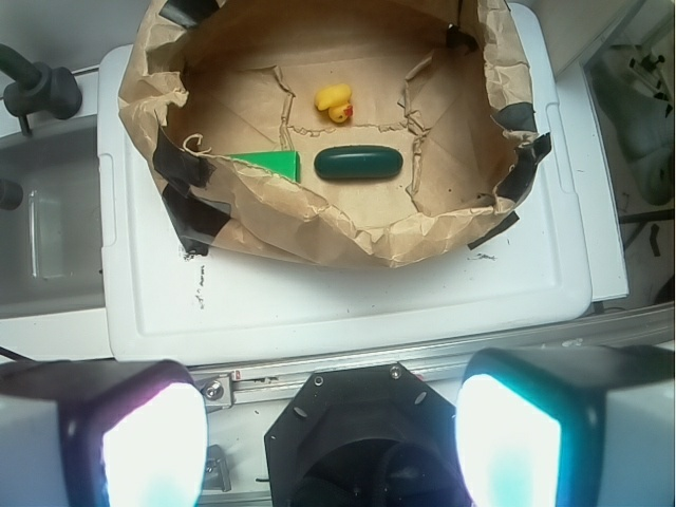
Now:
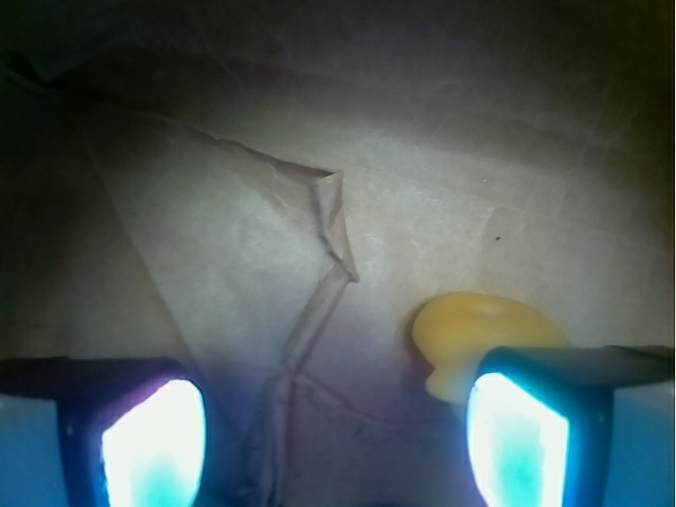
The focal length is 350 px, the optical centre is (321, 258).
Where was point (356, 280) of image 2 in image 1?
[295, 96]
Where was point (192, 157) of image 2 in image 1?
[236, 79]
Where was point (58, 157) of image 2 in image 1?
[194, 92]
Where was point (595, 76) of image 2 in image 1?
[337, 16]
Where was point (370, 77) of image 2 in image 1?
[279, 39]
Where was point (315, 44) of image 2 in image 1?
[261, 35]
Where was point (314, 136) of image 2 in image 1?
[269, 61]
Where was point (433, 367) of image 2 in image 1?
[327, 110]
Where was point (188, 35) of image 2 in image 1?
[225, 44]
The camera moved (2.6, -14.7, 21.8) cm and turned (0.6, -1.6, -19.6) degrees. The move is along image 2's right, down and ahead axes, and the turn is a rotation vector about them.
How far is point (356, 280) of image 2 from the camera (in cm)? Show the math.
Same point in image 1: (295, 96)
Lens distortion: small
With the camera's turn undone = (295, 96) rotated by (-0.6, 1.6, 19.6) degrees = (360, 103)
Shift in y = 103 − 280 = -177 px
Pixels from centre = 103 − 258 = -155 px
Depth = (focal length × move down − pixels from centre × move ahead) / shift = (350 × (-14.7) − (-155) × 21.8) / (-177) = (-5145 − (-3379)) / (-177) = -1766 / (-177) = 10.0 cm
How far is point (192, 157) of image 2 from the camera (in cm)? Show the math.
Same point in image 1: (236, 79)
Lens distortion: small
With the camera's turn undone = (236, 79) rotated by (-0.6, 1.6, 19.6) degrees = (310, 68)
Shift in x = 310 − 192 = 118 px
Pixels from centre = 310 − 321 = -11 px
Depth = (focal length × move right − pixels from centre × move ahead) / shift = (350 × 2.6 − (-11) × 21.8) / 118 = (910 − (-239.8)) / 118 = 1149.8 / 118 = 9.7 cm
